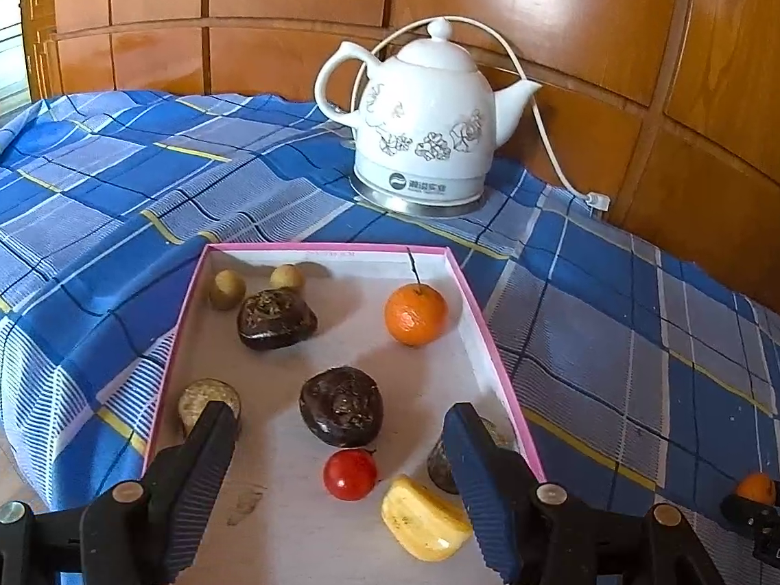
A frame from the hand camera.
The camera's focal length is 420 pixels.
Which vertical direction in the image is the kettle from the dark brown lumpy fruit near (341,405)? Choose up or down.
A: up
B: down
A
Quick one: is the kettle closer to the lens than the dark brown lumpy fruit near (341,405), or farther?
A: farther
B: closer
A
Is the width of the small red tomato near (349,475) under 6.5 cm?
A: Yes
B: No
A
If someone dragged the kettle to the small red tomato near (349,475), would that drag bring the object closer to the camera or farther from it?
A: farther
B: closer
B
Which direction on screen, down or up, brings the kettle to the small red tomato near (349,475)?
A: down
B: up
A
